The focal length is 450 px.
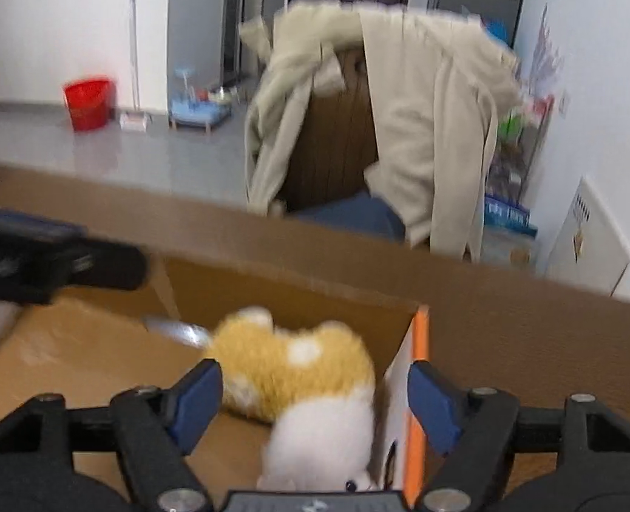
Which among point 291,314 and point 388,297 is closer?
point 291,314

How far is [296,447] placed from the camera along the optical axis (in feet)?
0.691

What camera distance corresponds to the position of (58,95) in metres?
2.682

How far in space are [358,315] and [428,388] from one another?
0.168 m

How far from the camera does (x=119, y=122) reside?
267.3 cm

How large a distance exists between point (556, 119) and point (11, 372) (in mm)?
1721

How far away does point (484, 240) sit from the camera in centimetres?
142.7

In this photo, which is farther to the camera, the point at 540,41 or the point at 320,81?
the point at 540,41

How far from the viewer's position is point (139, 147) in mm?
2393

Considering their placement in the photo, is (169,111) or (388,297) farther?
(169,111)

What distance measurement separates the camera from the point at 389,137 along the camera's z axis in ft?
2.836

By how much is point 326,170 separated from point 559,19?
1.372 meters

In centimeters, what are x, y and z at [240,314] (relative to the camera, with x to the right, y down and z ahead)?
(-5.0, 3.9, 29.9)

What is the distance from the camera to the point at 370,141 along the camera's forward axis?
901 mm

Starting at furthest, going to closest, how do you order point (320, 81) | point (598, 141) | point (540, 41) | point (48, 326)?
1. point (540, 41)
2. point (598, 141)
3. point (320, 81)
4. point (48, 326)

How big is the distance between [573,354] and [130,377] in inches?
13.97

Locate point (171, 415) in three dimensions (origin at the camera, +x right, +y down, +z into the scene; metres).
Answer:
(-0.030, 0.034, 0.088)

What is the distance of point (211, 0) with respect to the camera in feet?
8.981

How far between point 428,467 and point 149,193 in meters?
0.401

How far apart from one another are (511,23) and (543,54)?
766 mm

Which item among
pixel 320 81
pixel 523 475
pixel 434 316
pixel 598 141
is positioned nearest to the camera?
pixel 523 475

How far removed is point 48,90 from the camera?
267.0 centimetres

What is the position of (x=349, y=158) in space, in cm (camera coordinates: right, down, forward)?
(7.1, -20.4, 92.5)
